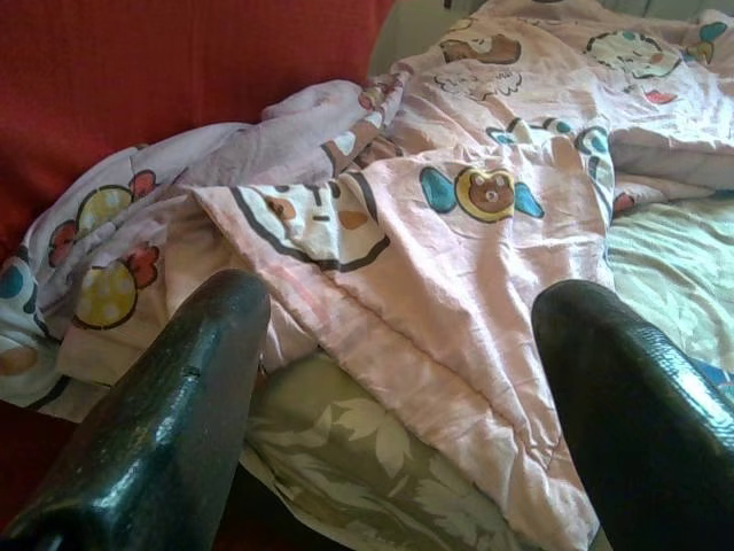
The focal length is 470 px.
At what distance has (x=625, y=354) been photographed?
69mm

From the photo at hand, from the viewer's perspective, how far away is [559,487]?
28.2 cm

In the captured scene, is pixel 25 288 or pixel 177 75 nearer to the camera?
pixel 25 288

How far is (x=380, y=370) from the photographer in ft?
1.108

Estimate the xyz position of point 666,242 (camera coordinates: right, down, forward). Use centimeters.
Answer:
(31.2, -3.6, 47.7)

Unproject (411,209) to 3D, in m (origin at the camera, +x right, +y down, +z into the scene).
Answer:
(0.039, -0.059, 0.401)

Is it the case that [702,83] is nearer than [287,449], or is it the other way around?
[287,449]

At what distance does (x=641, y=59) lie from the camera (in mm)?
841

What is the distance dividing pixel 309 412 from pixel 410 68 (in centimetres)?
61.5

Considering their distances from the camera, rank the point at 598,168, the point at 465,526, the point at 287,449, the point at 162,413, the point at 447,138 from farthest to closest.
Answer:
the point at 447,138 → the point at 598,168 → the point at 287,449 → the point at 465,526 → the point at 162,413

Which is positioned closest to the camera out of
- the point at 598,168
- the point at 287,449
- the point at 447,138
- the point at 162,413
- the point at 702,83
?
the point at 162,413

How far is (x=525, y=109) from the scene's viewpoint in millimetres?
661

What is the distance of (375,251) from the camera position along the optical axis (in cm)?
38.1

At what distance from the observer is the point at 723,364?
0.369 meters

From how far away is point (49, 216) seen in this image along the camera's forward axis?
0.372 metres

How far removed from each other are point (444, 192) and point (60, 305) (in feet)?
1.087

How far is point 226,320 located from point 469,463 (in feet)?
0.852

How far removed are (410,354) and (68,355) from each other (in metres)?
0.260

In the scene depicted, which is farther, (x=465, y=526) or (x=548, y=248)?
(x=548, y=248)

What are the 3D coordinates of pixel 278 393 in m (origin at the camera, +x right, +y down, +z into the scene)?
(-0.067, 0.088, 0.358)

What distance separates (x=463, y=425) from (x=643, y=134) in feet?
1.322

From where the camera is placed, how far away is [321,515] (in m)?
0.426

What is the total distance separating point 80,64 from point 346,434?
0.341 m
